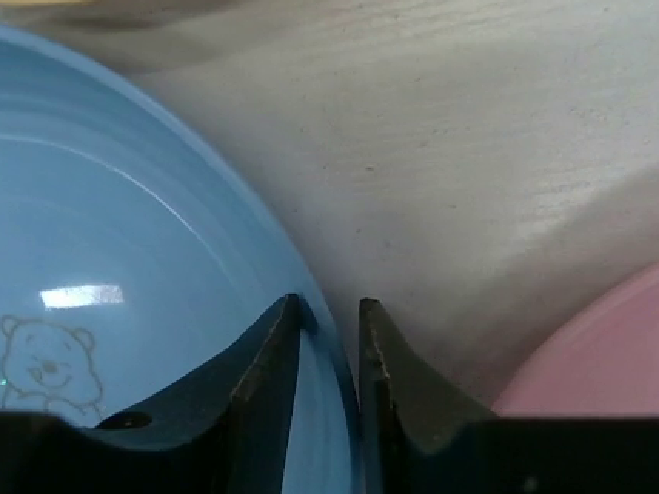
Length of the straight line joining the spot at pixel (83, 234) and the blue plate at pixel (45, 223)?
Approx. 11 mm
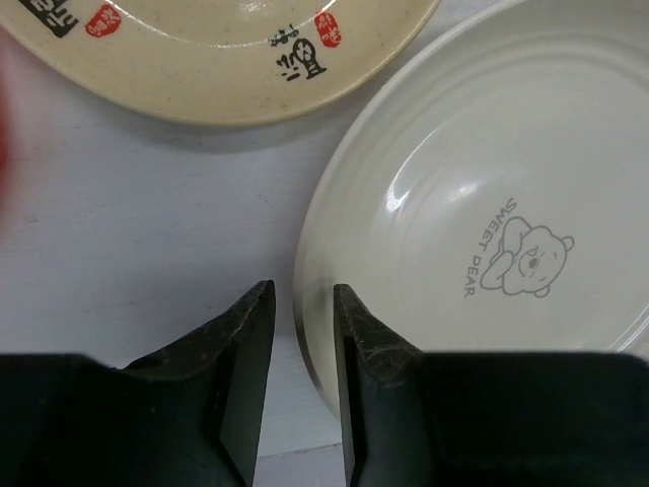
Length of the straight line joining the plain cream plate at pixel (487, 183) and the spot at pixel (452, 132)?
Approx. 26 mm
